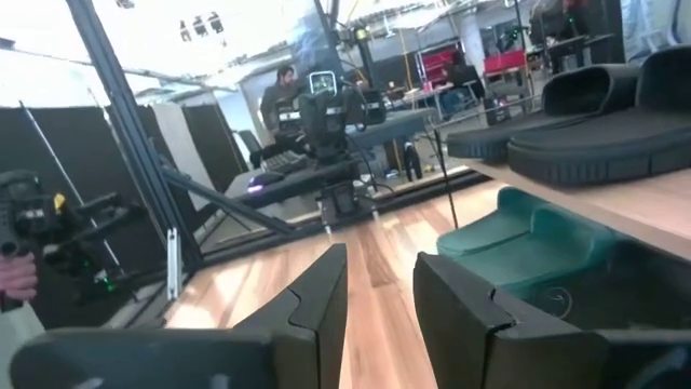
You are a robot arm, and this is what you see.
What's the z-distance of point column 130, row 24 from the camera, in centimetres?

Somewhere near 425.1 centimetres.

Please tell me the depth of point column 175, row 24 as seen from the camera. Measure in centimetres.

I'd say 436.4 centimetres.

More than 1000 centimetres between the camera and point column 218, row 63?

No.

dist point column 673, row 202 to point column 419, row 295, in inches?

Close to 7.9 inches.

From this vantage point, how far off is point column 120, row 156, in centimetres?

Around 344.4 centimetres.

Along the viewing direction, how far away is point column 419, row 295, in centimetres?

Estimated at 9.5 centimetres.

